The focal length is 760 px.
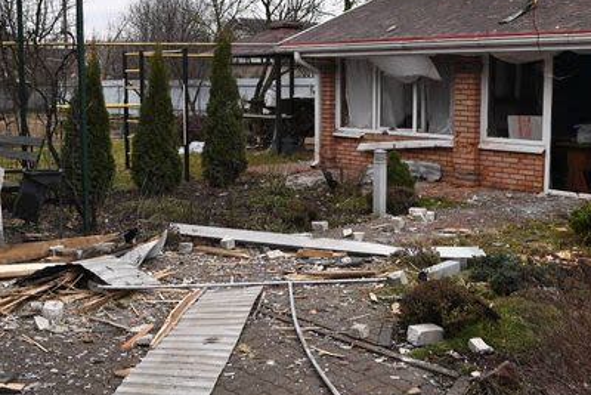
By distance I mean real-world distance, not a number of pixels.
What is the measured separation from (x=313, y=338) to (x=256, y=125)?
14.3 meters

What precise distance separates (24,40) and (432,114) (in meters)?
7.23

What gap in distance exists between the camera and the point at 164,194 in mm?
12130

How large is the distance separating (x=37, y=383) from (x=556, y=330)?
301cm

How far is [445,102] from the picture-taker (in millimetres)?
13482

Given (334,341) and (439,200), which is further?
(439,200)

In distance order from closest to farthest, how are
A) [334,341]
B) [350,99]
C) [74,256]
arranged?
1. [334,341]
2. [74,256]
3. [350,99]

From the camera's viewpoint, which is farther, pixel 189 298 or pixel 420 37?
pixel 420 37

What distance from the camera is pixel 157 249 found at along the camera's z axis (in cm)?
787

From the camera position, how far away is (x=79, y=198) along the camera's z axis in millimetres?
9240

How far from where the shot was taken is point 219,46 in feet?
44.3

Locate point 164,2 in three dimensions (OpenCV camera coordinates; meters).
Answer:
(-6.82, -10.18, 39.42)

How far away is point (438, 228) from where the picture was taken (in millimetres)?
9472

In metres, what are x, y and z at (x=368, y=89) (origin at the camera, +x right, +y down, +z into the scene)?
(1.40, -2.07, 14.54)

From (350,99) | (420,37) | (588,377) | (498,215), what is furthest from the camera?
(350,99)

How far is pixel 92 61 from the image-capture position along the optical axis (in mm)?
10838

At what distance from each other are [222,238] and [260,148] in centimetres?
1061

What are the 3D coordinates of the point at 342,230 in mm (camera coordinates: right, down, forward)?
(576, 399, 9449)

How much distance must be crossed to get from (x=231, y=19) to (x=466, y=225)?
2656cm

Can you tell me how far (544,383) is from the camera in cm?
379

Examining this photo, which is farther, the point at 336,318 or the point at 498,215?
the point at 498,215

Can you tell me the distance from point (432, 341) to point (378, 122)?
9359mm

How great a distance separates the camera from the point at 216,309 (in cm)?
611
